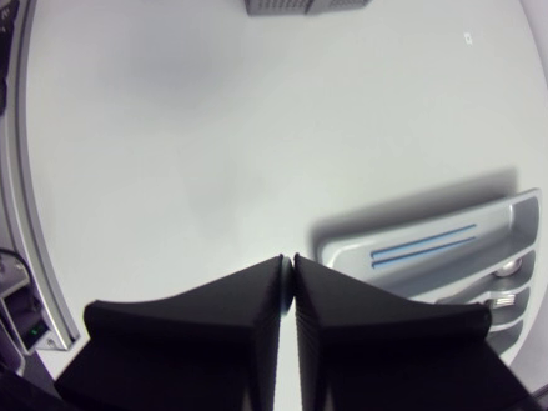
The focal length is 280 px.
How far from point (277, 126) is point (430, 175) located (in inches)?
7.64

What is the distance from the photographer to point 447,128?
304 millimetres

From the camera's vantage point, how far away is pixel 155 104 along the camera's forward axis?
0.256m

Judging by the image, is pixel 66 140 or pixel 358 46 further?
pixel 358 46

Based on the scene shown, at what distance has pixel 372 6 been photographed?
0.270 meters

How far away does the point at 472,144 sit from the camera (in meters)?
0.314

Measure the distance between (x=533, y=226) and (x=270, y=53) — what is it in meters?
0.445

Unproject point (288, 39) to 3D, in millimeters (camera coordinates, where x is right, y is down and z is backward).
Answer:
(14, -176, -265)

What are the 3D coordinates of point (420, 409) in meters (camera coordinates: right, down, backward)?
(0.021, 0.032, -0.031)

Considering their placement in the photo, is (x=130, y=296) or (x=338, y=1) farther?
(x=130, y=296)

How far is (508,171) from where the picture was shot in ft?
1.088

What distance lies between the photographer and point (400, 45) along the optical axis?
0.282m

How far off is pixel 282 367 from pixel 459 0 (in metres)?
0.593

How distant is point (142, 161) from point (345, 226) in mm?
222

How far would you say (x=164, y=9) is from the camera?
9.45 inches

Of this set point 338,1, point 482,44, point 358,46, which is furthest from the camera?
point 482,44

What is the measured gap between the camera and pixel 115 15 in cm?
23.2

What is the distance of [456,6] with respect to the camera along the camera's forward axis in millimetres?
285

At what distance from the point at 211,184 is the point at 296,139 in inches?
3.78

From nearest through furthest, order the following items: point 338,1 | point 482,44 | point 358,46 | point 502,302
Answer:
point 338,1 → point 358,46 → point 482,44 → point 502,302

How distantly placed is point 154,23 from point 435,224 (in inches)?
14.69

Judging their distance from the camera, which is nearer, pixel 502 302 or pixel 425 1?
pixel 425 1

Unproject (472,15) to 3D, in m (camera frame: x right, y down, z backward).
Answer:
(0.313, -0.299, -0.291)
